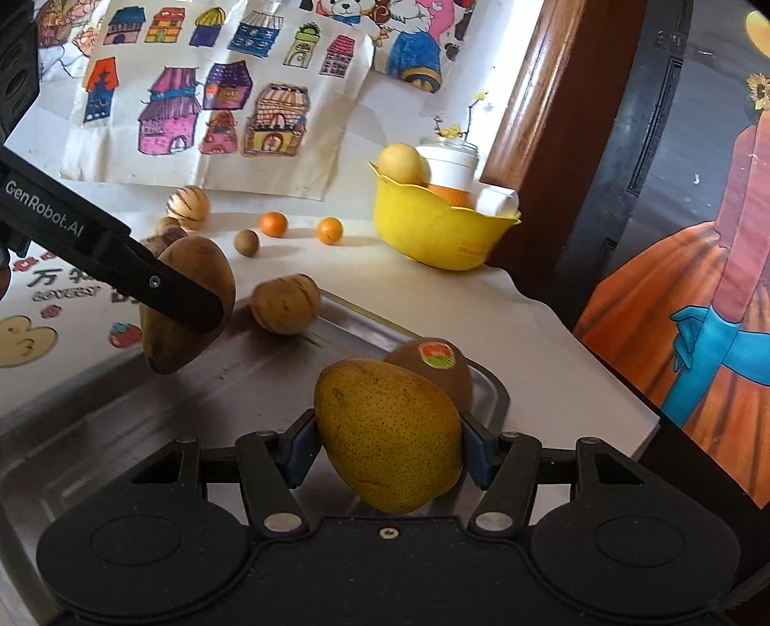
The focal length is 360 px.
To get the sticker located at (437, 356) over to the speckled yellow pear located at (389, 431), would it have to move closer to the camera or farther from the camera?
closer
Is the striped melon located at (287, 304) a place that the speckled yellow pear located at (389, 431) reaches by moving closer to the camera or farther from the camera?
farther
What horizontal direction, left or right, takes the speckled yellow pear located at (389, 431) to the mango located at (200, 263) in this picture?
left
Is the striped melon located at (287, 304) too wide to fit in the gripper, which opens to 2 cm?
yes
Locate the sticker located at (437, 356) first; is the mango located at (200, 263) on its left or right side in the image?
left
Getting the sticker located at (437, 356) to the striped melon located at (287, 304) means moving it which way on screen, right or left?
left
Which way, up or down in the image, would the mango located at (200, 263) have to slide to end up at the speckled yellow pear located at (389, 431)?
down
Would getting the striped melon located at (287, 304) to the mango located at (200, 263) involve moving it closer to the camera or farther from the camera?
closer
